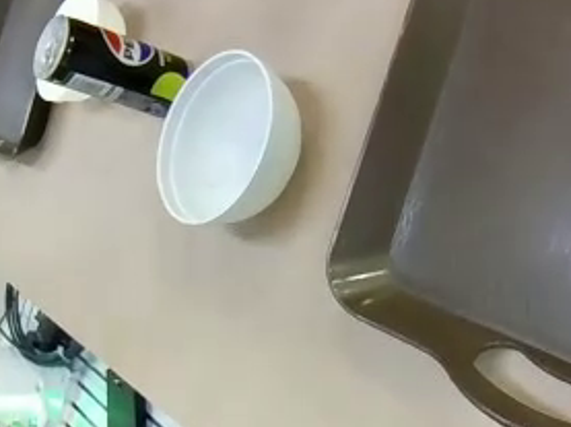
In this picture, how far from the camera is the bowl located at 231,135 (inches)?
Close to 20.8 inches.
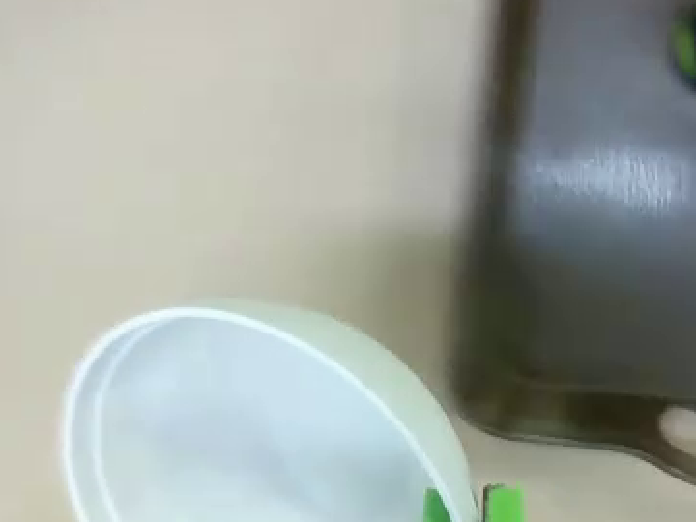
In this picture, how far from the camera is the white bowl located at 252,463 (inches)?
Close to 6.9 inches.
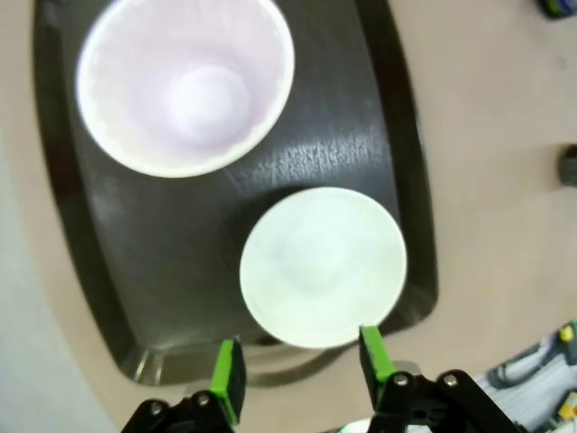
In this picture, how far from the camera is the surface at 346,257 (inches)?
Close to 8.4 inches.
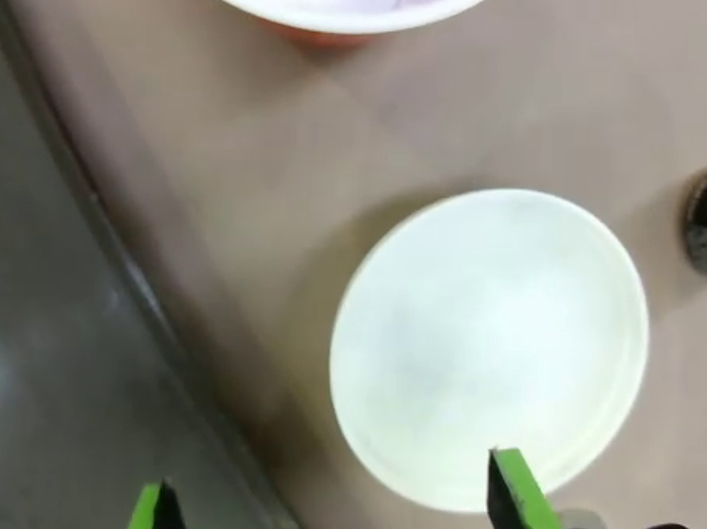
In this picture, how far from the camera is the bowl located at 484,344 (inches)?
Close to 7.1 inches.
